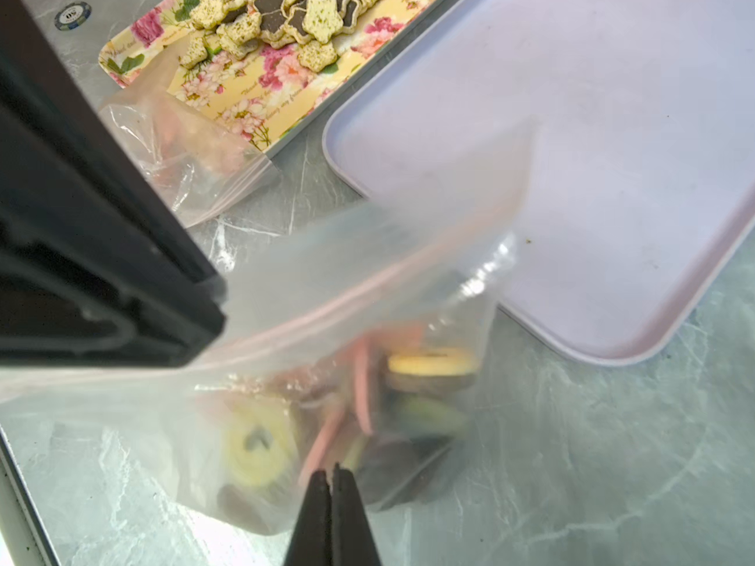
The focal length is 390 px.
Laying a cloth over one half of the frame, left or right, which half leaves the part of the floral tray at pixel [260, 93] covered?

Left.

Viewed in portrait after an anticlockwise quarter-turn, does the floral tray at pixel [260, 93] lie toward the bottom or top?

Bottom.

